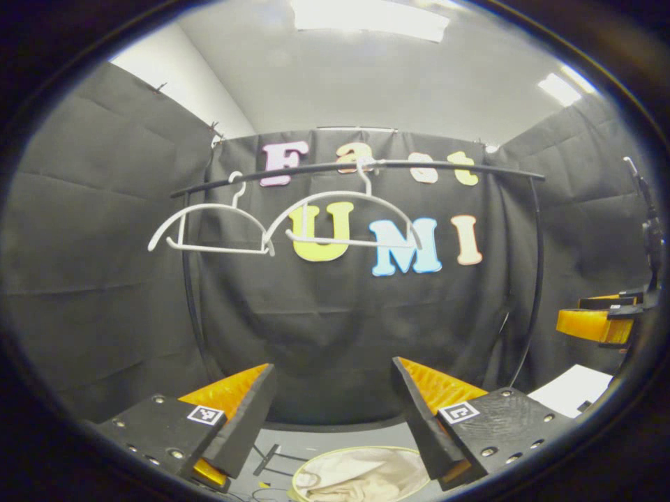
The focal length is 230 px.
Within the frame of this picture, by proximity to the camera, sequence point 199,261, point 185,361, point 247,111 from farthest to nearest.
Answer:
1. point 247,111
2. point 199,261
3. point 185,361

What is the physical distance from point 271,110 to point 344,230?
6.440ft

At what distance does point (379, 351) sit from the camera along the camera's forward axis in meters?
0.902

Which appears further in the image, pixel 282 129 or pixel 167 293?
pixel 282 129

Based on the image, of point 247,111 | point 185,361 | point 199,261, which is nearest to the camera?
point 185,361

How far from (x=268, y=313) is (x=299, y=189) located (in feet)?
2.336

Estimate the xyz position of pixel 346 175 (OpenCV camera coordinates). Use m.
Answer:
(0.062, -0.449, 1.106)

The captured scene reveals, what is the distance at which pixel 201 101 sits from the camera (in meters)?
1.057

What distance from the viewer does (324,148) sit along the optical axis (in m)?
1.174

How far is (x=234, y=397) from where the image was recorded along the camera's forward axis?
0.094m

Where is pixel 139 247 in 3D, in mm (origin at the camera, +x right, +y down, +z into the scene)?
(-798, -20, 653)

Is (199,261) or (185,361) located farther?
(199,261)

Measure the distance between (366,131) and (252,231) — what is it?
93.9cm

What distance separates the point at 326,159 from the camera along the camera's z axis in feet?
3.774

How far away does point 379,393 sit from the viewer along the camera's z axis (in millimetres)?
871

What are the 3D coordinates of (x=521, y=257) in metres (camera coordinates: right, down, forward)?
(0.934, 0.035, 0.829)

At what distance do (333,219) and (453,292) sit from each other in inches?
27.64

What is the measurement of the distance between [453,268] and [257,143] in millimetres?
1379

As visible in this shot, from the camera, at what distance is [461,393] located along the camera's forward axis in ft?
0.279

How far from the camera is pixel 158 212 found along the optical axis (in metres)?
0.770

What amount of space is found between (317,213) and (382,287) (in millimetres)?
498

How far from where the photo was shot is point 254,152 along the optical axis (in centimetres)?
118.0
